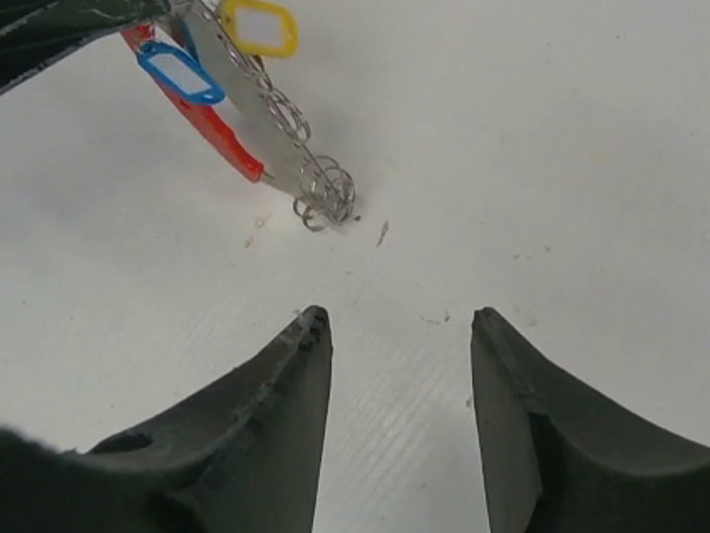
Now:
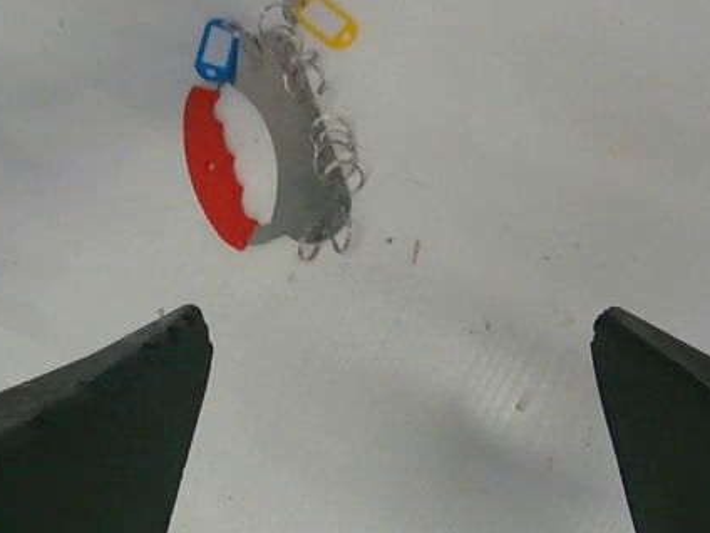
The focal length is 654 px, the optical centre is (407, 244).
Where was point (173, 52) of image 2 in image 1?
hidden
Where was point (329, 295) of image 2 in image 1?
[286, 266]
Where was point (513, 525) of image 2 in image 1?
[448, 523]
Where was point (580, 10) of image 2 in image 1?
[578, 19]
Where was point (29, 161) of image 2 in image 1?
out of view
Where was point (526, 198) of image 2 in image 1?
[502, 195]
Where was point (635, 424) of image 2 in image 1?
on the gripper
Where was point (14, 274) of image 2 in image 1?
out of view
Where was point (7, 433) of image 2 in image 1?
on the gripper
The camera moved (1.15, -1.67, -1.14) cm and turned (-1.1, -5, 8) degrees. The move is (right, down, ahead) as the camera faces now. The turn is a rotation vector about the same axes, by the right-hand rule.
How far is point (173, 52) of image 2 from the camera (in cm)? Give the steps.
Match in image 1: hidden, so can't triangulate
Depth by eye ≈ 43.6 cm
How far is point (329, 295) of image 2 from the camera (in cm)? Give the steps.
Match in image 1: (286, 266)
Lens distortion: small
Corrected for the turn = (286, 266) rotated by (1.1, 5, -8) degrees = (347, 266)
Shift in y = 266 - 295 = -29 px
Pixels from centre = 266 - 244 = 22 px
Depth = (focal length * move down - pixels from centre * move ahead) / shift = (654 * (-1.67) - 22 * (-1.14)) / (-29) = (-1092.18 - (-25.08)) / (-29) = -1067.1 / (-29) = 36.8 cm
